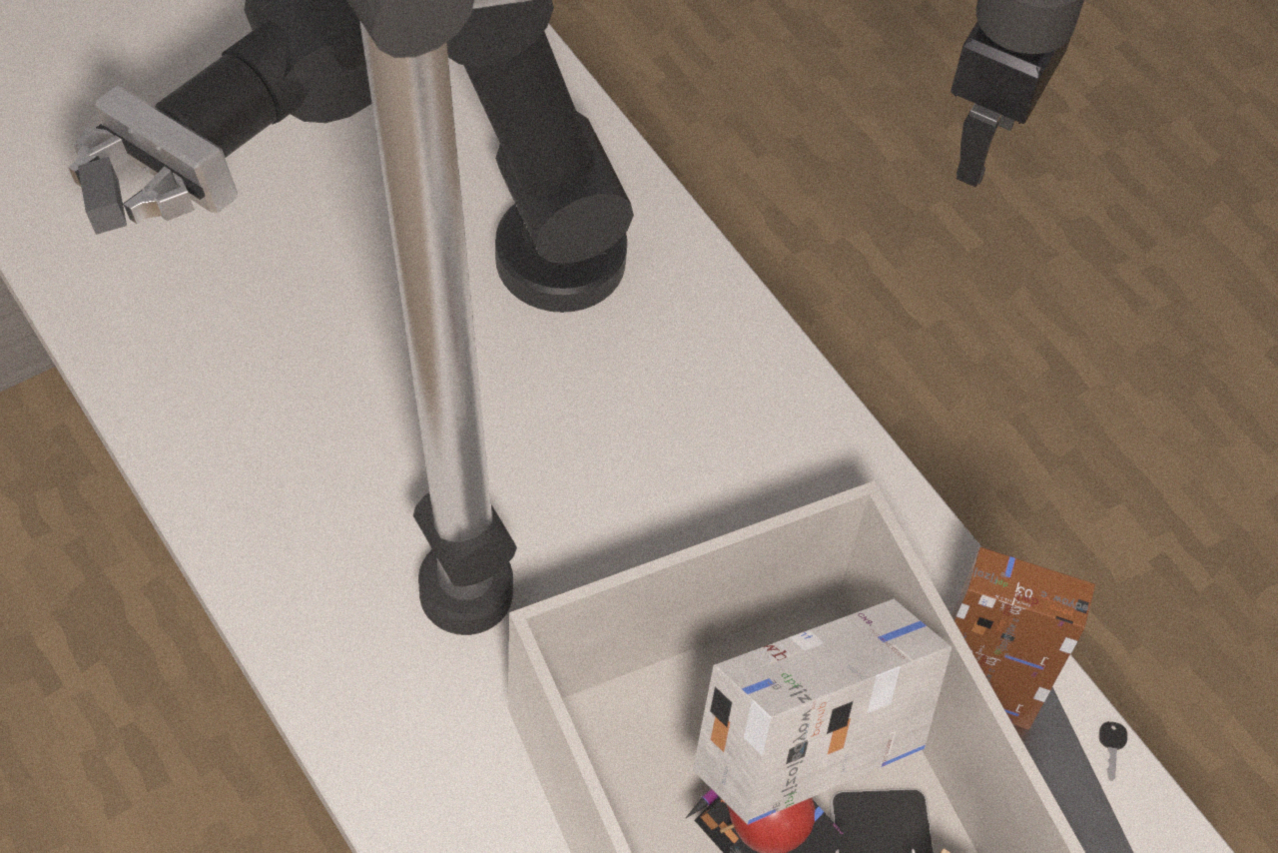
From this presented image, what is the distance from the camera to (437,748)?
5.333 feet

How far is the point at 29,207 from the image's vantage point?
6.162 ft

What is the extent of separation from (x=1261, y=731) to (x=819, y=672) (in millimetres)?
1233

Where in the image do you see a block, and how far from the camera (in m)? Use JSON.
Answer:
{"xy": [102, 196], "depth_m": 1.550}

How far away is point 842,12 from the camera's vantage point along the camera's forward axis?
9.947 feet

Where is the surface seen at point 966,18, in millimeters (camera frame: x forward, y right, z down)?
(3041, 482, -600)

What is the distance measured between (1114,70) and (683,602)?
1685 mm

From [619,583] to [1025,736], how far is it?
14.84 inches

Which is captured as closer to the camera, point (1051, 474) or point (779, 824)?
point (779, 824)

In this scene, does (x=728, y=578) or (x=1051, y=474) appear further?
(x=1051, y=474)

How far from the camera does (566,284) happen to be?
1.826m

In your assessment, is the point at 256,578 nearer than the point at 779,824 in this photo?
No

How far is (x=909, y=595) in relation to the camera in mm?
1565

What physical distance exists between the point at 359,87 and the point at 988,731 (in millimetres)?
702

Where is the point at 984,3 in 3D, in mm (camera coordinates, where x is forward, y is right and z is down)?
(1408, 235, -288)

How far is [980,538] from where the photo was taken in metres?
2.577

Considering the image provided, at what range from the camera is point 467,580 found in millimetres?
1602

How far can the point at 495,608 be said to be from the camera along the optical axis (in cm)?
165.8
